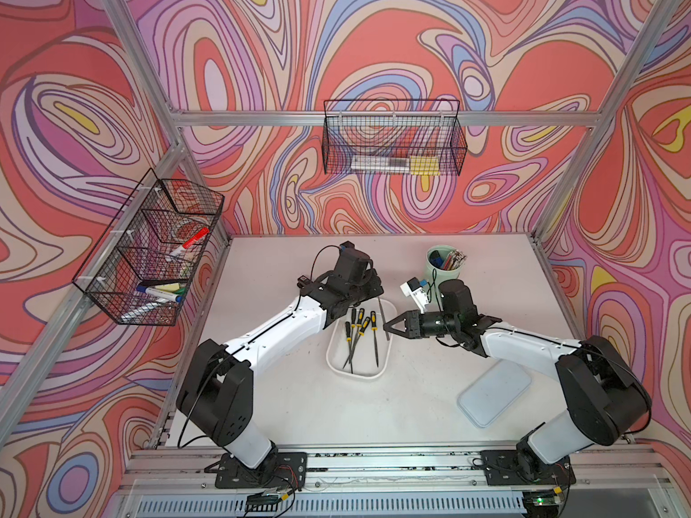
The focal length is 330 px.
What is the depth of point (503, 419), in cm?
82.1
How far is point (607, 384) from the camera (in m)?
0.49
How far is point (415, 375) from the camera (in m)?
0.89
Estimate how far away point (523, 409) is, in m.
0.83
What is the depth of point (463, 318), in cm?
70.8
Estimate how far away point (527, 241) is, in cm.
122.4
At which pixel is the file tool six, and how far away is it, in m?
(361, 333), 0.967 m
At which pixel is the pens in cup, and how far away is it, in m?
(453, 260), 0.920 m
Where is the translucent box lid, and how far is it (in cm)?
(501, 382), 85.3 cm
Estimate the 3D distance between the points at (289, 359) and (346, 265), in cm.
42.8
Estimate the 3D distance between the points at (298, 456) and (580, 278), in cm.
96.2
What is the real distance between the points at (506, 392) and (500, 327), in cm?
30.5
